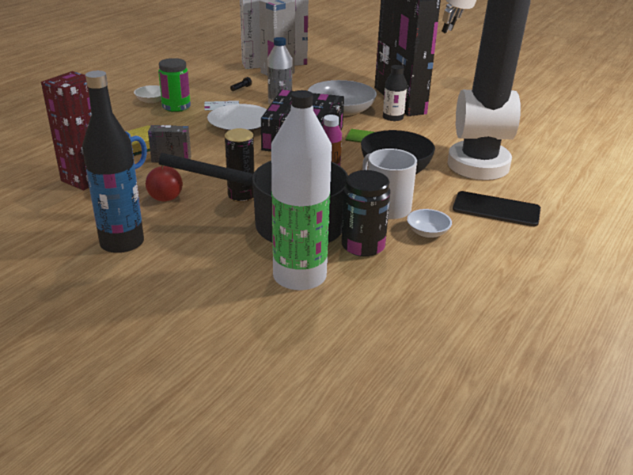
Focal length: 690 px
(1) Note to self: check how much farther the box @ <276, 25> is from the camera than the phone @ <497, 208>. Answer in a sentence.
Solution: It's 0.50 m deeper.
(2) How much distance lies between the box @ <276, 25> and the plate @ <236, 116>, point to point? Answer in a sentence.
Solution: I'd say 0.32 m.
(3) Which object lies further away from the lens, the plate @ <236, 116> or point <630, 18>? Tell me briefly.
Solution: Probably point <630, 18>.
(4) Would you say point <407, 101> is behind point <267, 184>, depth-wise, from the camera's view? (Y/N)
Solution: Y
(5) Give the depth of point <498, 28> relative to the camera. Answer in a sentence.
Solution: Its depth is about 1.26 m.
